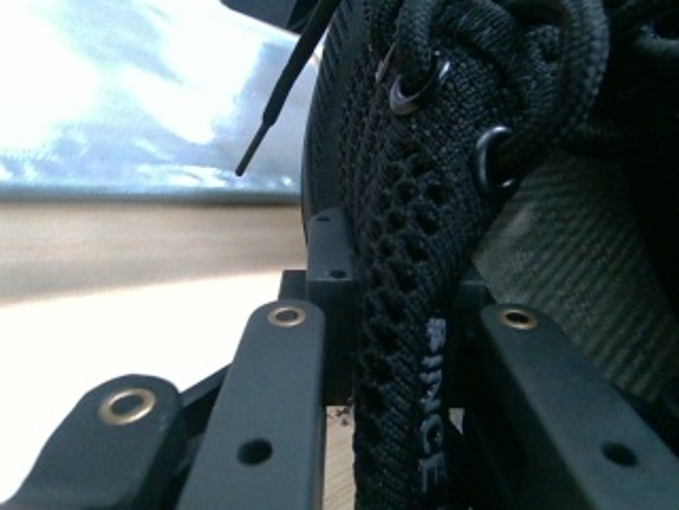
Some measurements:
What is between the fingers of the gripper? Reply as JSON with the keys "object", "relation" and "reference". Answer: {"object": "black shoe", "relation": "between", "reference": "gripper fingers"}
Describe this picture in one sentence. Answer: A close-up shows a black mesh lace-up shoe with pale lettering between the dark jaws of a gripper, with a bright, pale background on the left.
Estimate, in the real 3D scene, the distance from the surface at (559, 26) to the surface at (590, 20). (in millimetres) A rough figure will do. Answer: About 5 millimetres
Depth to the surface at (510, 483), please. (in millimetres) A rough figure will do. Answer: About 65 millimetres
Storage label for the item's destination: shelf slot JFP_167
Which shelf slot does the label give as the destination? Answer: JFP_167
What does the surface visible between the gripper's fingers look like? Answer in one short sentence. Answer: It is a light tan, wood-like surface.
Distance of the black shoe seen at (535, 160) relative to the point seen at (56, 256) in millimetres? A rough figure will do. Answer: About 198 millimetres
The black shoe seen at (535, 160) and the point seen at (56, 256): which of them is farther from the lens? Answer: The point seen at (56, 256)
